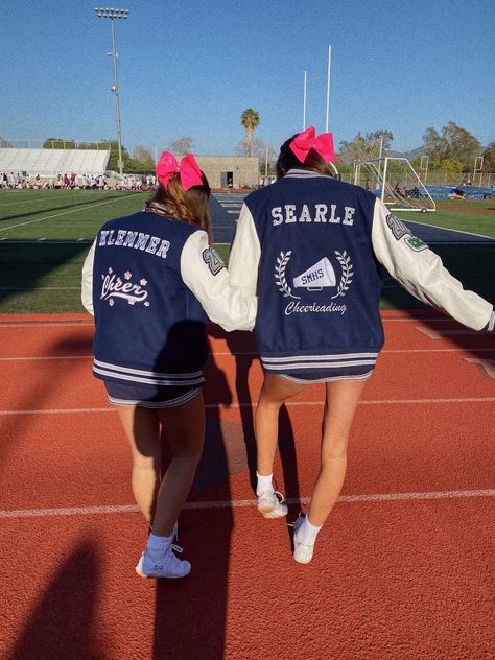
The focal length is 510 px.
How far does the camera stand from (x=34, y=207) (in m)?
29.0

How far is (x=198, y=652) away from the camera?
2.11 meters

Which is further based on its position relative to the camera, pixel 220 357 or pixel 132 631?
pixel 220 357

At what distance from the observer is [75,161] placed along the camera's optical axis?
260 feet

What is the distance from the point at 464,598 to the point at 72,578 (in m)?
1.89

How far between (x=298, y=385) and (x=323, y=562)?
999mm

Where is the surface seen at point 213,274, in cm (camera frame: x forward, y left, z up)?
(197, 13, 22)

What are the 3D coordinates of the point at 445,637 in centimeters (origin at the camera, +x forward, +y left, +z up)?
(219, -86, -133)

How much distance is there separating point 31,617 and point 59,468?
1276 mm

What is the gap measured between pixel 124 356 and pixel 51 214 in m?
24.8

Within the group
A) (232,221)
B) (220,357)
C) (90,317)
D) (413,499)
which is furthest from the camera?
(232,221)

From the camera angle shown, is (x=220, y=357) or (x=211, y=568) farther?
(x=220, y=357)

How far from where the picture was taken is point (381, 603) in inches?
92.7

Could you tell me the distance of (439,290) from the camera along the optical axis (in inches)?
82.0

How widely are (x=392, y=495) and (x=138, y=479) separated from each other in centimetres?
164

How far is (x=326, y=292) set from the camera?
2.09m

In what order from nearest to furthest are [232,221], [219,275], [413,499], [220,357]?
[219,275] < [413,499] < [220,357] < [232,221]

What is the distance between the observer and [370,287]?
2.12m

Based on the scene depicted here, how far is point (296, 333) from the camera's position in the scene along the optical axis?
2.13 meters

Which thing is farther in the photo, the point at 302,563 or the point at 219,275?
the point at 302,563

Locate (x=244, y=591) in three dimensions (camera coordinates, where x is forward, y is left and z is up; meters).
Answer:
(2.42, 0.01, -1.25)

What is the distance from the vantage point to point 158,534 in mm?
2379

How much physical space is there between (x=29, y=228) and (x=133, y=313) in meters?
18.6
